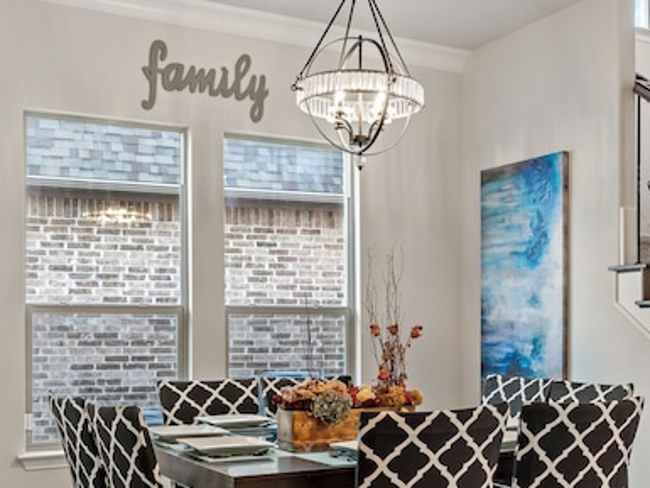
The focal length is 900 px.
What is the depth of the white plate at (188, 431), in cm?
342.9
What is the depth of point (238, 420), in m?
3.77
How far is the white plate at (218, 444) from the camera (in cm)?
300.0
